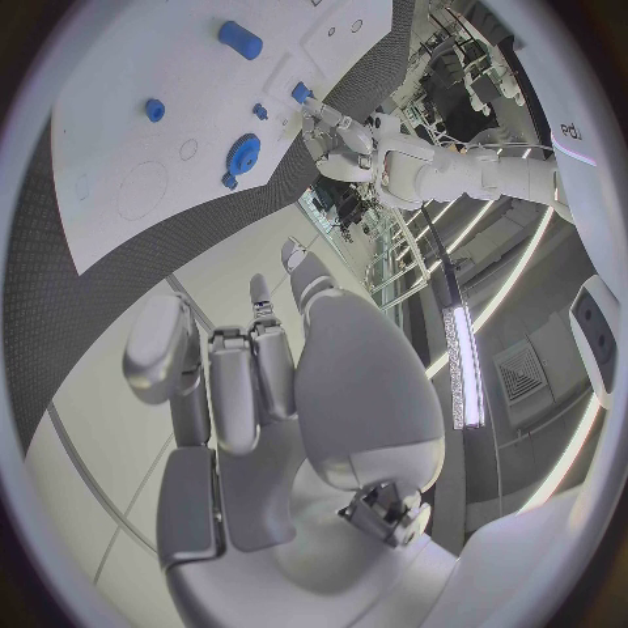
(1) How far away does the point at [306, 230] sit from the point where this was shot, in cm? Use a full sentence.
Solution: The point at [306, 230] is at a depth of 145.9 cm.
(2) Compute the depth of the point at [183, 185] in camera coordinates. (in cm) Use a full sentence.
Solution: In camera coordinates, the point at [183, 185] has a depth of 17.7 cm.
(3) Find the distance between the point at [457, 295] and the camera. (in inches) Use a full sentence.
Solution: The distance between the lens and the point at [457, 295] is 21.9 in.
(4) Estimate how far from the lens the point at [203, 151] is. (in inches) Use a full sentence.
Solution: The distance from the camera to the point at [203, 151] is 6.4 in.
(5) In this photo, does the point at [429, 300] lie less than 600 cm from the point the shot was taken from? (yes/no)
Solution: Yes.
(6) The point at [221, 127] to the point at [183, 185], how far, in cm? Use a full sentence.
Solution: The point at [221, 127] and the point at [183, 185] are 7.8 cm apart.
